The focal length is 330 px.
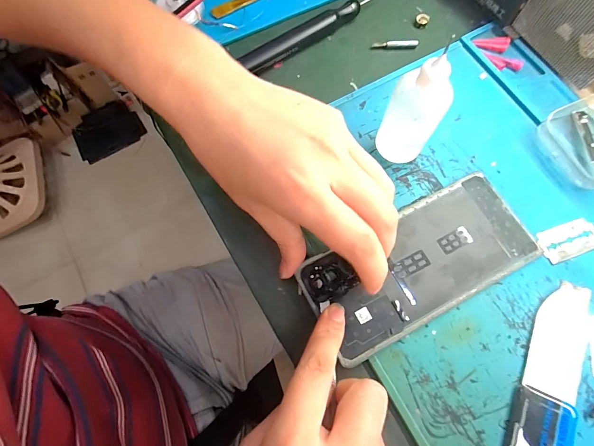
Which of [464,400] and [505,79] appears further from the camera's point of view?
[505,79]

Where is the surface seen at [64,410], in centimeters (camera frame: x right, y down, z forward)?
(-18.3, 14.7, 25.6)

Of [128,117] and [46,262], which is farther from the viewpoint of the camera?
[128,117]

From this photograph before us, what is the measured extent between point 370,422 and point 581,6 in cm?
31.6

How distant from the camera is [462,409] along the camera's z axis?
195mm

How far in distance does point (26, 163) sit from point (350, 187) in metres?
1.21

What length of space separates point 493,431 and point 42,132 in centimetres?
136.7

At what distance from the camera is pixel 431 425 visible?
193mm

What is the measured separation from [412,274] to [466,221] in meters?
0.06

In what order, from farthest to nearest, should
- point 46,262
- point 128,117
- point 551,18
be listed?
point 128,117 > point 46,262 > point 551,18

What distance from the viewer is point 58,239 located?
1060 mm

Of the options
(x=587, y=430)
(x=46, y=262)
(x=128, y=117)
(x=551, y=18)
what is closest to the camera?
(x=587, y=430)

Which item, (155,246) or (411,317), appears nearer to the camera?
(411,317)

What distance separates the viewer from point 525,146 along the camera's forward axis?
0.25 metres

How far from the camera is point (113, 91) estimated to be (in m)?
1.10

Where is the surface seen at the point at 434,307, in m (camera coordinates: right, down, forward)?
(0.090, 0.055, 0.212)

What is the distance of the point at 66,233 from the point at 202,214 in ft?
1.45

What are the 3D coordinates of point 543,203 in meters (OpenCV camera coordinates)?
(0.178, -0.014, 0.235)

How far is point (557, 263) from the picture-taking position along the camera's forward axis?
8.64 inches

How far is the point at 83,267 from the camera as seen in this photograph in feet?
3.45

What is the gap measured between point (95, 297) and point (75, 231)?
0.76 meters

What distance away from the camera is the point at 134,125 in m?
1.15

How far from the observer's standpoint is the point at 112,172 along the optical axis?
1131 mm
